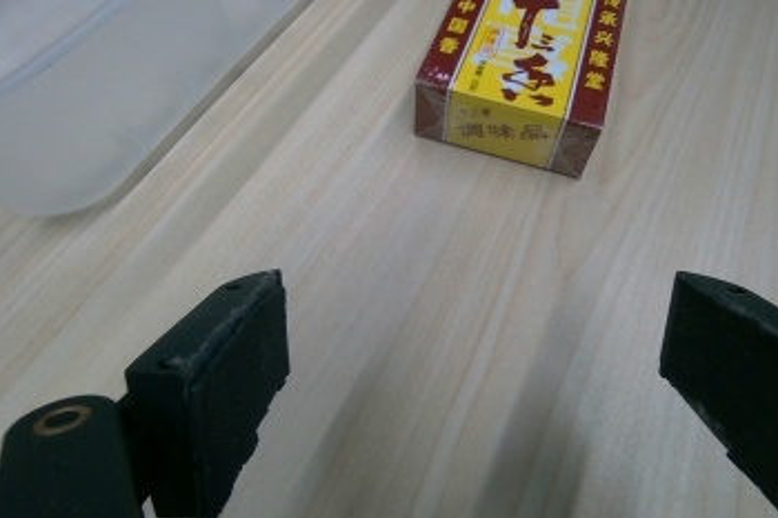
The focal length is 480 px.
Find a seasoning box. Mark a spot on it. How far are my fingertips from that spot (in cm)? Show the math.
Where the fingertips would meet: at (474, 298), depth ≈ 11.4 cm
Seasoning box: at (516, 70), depth ≈ 15.1 cm
Ahead = object depth - fingertip depth = 15.1 - 11.4 = 3.7 cm
Right of the fingertips ≈ 1.7 cm
Down from the fingertips ≈ -6.9 cm
Distance = sqrt(ahead^2 + right^2 + down^2) = sqrt(3.7^2 + 1.7^2 + (-6.9)^2) = 8.0 cm
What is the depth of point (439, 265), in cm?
14.7
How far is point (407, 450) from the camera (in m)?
0.12
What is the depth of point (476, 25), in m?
0.16
